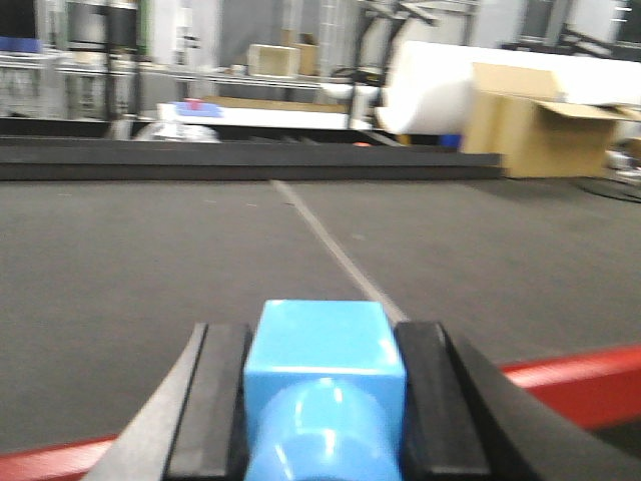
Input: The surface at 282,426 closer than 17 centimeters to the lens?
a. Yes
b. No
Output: a. Yes
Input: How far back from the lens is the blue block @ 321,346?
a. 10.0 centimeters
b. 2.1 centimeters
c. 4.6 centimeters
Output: a. 10.0 centimeters
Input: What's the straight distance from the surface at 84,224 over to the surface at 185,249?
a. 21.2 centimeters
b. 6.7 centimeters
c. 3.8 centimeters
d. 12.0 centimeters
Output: a. 21.2 centimeters
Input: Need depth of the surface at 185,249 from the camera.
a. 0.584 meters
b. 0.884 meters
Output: b. 0.884 meters
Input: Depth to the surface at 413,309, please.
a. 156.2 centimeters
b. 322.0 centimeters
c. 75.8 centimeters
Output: c. 75.8 centimeters
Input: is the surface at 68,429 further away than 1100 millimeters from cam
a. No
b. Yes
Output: a. No
